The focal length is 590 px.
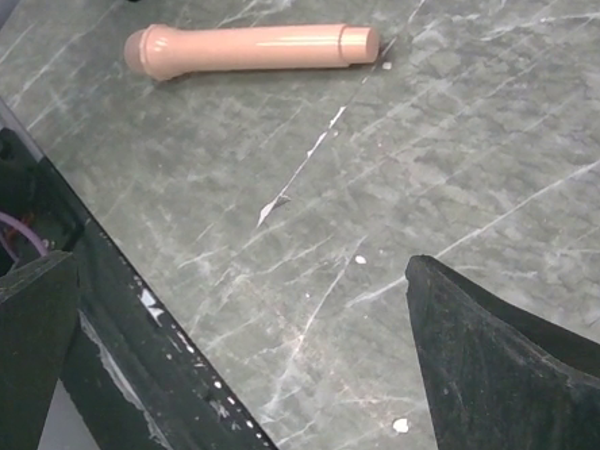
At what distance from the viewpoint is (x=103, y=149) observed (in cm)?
55.9

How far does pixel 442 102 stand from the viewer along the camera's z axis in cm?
39.8

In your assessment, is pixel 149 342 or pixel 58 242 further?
pixel 58 242

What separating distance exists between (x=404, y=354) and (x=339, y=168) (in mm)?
137

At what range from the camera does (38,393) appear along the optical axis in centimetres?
12.4

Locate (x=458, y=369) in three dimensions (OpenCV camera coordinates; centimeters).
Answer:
(3.0, 2.7, 11.4)

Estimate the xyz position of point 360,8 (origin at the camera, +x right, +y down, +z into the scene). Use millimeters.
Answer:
(46, -167, 448)

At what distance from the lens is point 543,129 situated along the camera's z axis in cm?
36.3

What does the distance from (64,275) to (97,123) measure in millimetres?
472

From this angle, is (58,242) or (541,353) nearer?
(541,353)

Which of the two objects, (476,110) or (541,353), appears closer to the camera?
(541,353)

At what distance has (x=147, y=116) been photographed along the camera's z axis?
0.538 metres

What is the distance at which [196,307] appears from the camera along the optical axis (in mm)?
461

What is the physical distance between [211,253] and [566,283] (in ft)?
0.829

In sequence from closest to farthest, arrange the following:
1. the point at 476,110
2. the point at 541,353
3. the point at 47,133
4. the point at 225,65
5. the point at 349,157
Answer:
the point at 541,353
the point at 476,110
the point at 349,157
the point at 225,65
the point at 47,133

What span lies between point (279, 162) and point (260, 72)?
86mm

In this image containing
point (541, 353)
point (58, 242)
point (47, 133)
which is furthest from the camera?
point (47, 133)

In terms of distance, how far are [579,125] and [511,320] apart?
0.292m

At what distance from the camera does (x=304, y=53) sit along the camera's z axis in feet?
1.414

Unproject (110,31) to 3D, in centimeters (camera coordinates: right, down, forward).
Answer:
(-20.1, -20.4, 59.7)

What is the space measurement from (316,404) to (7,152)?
1.467ft

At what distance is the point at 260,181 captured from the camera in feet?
1.498

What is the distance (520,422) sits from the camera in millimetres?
88
